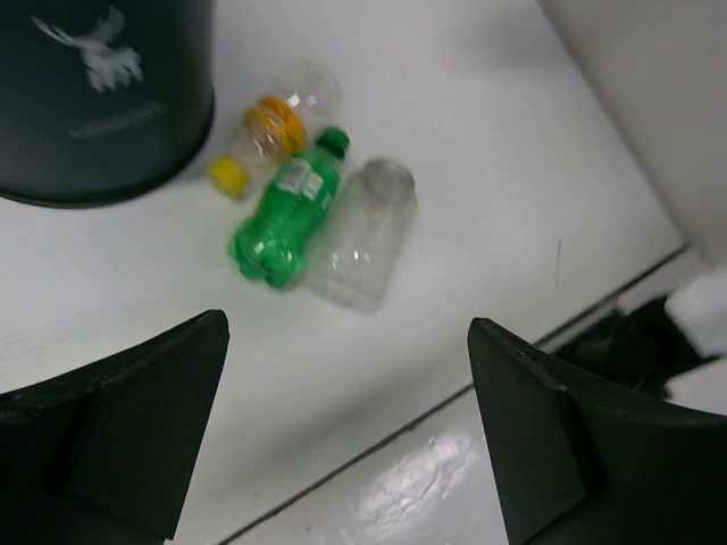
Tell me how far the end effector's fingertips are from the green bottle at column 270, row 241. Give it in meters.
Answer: 0.219
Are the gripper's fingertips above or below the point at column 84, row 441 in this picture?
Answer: above
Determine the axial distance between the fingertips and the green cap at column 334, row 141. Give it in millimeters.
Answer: 276
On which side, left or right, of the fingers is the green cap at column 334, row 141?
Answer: left
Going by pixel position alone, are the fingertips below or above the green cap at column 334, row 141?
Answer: below
